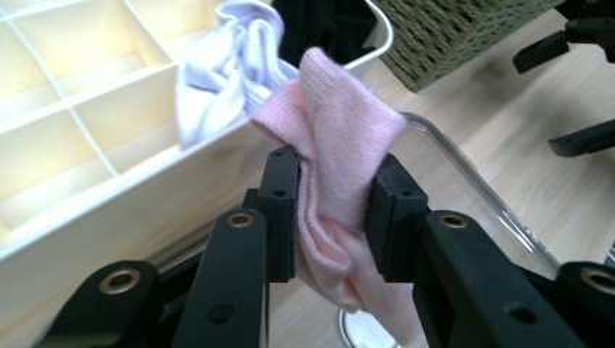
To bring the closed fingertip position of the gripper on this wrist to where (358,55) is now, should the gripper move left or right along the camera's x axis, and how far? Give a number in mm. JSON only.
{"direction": "right", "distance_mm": 23}

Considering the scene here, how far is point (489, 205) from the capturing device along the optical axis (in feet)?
0.83

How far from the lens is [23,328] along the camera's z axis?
5.98 inches

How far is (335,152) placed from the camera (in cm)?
9.1

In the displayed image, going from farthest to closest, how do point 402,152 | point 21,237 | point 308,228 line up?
point 402,152 → point 21,237 → point 308,228

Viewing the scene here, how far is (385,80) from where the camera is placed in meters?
0.28

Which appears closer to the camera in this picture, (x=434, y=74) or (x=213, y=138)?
(x=213, y=138)

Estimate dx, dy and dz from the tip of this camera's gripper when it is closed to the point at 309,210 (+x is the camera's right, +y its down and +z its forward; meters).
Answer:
(-0.009, 0.010, -0.011)

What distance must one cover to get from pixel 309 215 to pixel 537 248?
23.5 centimetres

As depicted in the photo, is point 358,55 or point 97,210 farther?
point 358,55

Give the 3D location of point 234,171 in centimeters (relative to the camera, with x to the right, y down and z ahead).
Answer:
(-4.4, -0.1, 18.9)

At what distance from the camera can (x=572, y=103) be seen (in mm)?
343

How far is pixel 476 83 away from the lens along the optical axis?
316 mm

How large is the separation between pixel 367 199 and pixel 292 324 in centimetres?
11.9

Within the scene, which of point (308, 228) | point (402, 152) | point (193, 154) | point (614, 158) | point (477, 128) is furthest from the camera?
point (614, 158)

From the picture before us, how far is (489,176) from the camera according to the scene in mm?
267

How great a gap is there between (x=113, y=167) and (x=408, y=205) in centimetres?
18.2

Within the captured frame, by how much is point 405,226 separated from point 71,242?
124mm

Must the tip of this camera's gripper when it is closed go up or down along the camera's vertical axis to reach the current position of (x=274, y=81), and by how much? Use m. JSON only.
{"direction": "up", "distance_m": 0.049}

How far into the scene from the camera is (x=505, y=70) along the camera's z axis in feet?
1.11

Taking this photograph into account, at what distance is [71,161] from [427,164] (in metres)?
0.24

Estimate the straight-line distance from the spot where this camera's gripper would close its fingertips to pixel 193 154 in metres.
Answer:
0.06

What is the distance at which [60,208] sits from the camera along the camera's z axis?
0.17 meters

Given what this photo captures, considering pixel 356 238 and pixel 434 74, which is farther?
pixel 434 74

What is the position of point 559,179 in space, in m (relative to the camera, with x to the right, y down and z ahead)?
(0.232, 0.004, 0.287)

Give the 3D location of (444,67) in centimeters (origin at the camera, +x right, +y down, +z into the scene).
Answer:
(11.8, -9.2, 27.0)

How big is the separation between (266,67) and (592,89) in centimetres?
41.3
